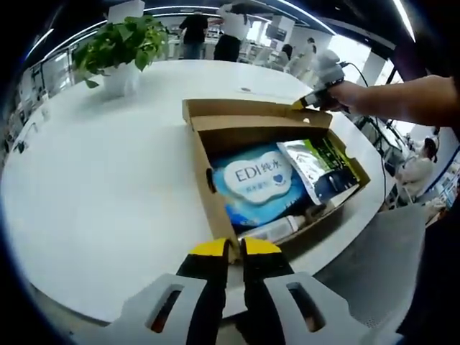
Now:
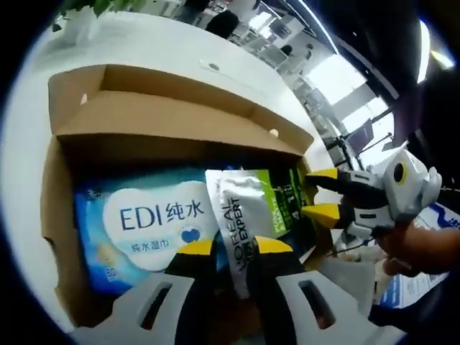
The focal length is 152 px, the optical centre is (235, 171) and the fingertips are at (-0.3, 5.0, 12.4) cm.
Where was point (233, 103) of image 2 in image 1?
[272, 109]
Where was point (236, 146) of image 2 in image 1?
[287, 127]
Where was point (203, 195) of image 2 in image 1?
[278, 157]
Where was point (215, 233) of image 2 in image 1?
[291, 174]
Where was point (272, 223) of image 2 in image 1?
[321, 165]
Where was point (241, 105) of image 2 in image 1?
[278, 108]
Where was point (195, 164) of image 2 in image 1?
[267, 143]
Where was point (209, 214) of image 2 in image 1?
[284, 165]
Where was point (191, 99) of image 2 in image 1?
[246, 113]
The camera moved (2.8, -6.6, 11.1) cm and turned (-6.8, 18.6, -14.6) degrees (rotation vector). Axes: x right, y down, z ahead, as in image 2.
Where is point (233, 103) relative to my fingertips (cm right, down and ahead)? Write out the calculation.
In image 1: (272, 109)
Lens distortion: small
With the camera's turn undone = (272, 109) rotated by (6.8, -18.6, 14.6) degrees = (240, 95)
Shift in y = 95 - 103 = -8 px, too small to triangulate
Estimated depth ≈ 27.1 cm
Right of the camera ≈ -0.5 cm
Down from the camera ≈ -12.9 cm
From the fingertips = (right, down, depth) - fingertips = (-0.5, -12.9, 27.1) - (-0.3, 5.0, 12.4) = (-0.2, -17.9, 14.7) cm
Between the fingers? no
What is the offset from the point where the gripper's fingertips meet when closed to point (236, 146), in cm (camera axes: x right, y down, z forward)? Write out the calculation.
In image 1: (287, 127)
Lens distortion: too large to triangulate
Estimated depth ≈ 14.0 cm
Right of the camera = (x - centre x) * depth / focal length = (236 - 235) * 14.0 / 152 = 0.1 cm
Down from the camera = (y - centre y) * depth / focal length = (146 - 171) * 14.0 / 152 = -2.3 cm
From the fingertips = (right, down, depth) - fingertips = (0.1, -2.3, 14.0) - (-0.3, 5.0, 12.4) = (0.4, -7.3, 1.6) cm
Between the fingers? no
